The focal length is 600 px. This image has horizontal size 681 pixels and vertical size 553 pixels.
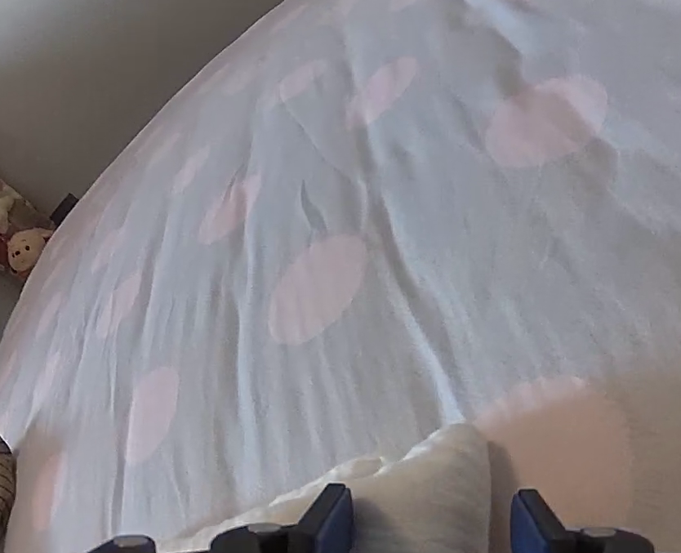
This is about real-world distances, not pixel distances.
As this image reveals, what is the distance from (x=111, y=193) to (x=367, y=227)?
71.8 cm

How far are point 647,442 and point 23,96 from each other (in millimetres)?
2143

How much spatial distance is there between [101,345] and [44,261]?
2.400 ft

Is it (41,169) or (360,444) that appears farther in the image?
(41,169)

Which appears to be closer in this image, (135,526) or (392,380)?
(392,380)

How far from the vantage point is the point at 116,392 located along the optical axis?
17.37 inches

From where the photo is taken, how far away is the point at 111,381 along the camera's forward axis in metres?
0.462

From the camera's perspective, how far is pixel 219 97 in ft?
2.588

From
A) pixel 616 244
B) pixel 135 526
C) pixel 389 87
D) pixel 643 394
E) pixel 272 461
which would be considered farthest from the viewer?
pixel 389 87

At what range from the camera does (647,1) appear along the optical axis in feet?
0.964

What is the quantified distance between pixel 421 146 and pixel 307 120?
0.179 meters

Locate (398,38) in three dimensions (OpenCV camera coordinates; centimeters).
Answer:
(4.3, -20.1, 49.0)

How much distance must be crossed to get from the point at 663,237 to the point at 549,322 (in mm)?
53

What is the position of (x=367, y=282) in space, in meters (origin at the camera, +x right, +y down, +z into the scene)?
(0.013, 0.003, 0.303)

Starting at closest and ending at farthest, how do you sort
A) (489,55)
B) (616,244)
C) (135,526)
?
(616,244) → (135,526) → (489,55)

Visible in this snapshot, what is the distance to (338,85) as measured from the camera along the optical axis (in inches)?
20.09

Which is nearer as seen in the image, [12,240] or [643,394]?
[643,394]

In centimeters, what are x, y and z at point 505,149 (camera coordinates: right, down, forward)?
(8.0, -6.4, 29.3)

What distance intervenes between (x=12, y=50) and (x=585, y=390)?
2089 millimetres

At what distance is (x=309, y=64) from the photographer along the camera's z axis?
60.6 cm

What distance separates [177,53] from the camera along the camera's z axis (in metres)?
1.810

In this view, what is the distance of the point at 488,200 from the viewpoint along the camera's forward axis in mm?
278

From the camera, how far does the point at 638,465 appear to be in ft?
0.514
